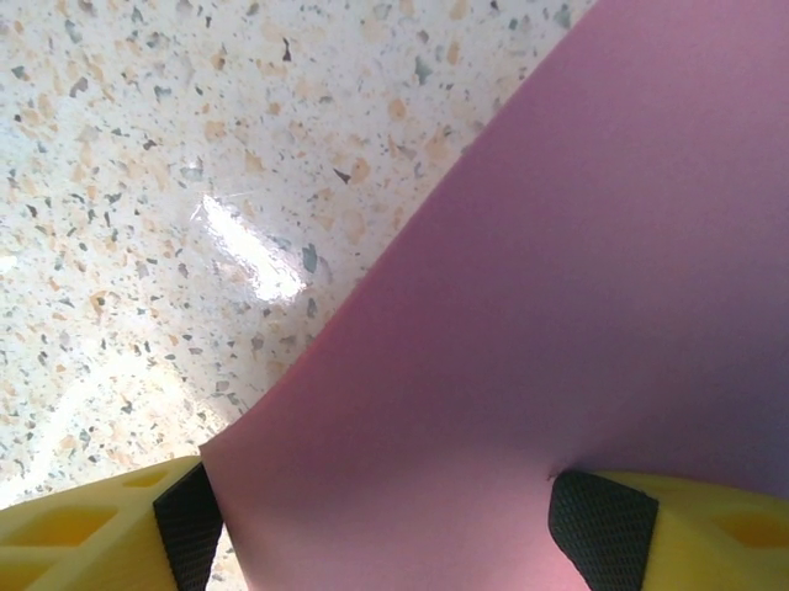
Fingertips: closer than 0.025 metres to the thin pink-red paper sheet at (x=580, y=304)? Return JSON.
Answer: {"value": false}
